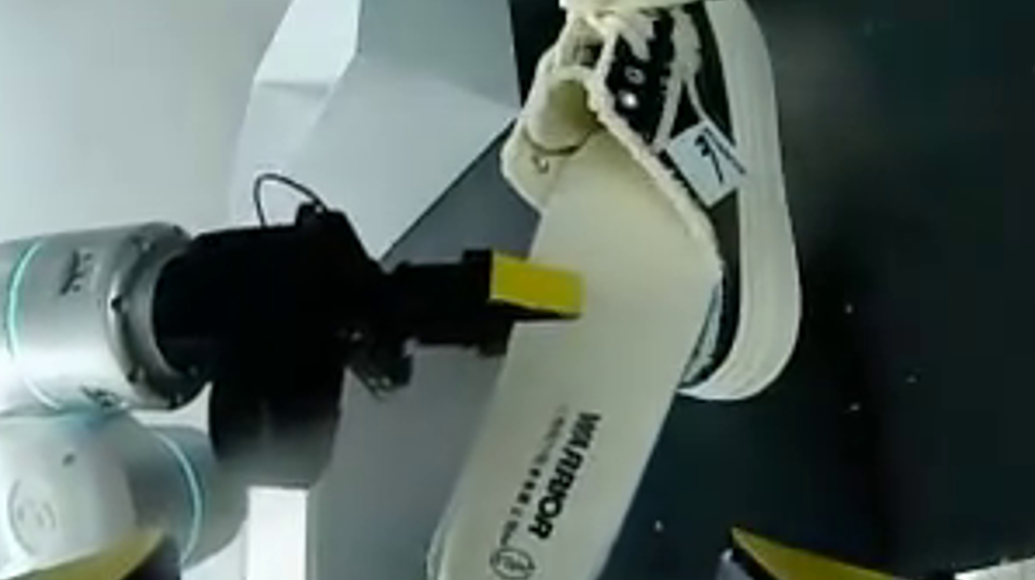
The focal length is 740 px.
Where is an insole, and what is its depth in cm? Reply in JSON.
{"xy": [581, 394], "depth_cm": 27.9}
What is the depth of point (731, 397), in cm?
31.3
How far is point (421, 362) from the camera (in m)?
0.62
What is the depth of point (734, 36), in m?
0.33
